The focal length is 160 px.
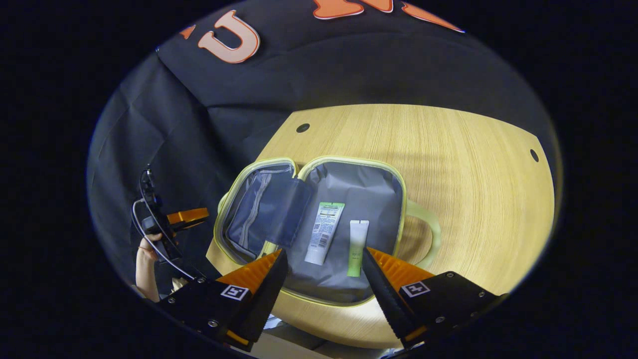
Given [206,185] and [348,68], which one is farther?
[206,185]

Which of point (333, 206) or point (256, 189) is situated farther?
point (256, 189)

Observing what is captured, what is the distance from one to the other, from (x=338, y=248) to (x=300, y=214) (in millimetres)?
112

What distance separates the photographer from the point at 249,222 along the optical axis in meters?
0.383

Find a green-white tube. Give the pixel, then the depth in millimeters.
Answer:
[357, 247], 267 millimeters

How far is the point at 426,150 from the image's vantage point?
327 millimetres

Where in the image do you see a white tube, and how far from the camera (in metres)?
(324, 232), 0.303 metres

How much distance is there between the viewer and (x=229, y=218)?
384mm

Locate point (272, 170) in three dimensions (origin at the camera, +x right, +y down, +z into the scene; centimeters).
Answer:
(-13.0, -4.2, 43.0)

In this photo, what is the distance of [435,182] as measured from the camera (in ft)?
0.932

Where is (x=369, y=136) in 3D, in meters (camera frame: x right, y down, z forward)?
(0.140, -0.153, 0.425)

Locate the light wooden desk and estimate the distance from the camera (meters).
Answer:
(448, 164), 0.285 meters

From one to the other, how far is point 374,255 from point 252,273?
0.106 meters

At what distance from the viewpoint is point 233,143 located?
784 mm

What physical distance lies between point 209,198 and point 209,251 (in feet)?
2.125

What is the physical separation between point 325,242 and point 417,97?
0.512 m

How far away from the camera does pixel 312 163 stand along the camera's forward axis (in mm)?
350

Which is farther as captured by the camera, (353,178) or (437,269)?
(353,178)

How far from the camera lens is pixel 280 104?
0.573 m

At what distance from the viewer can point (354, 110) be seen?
20.11 inches
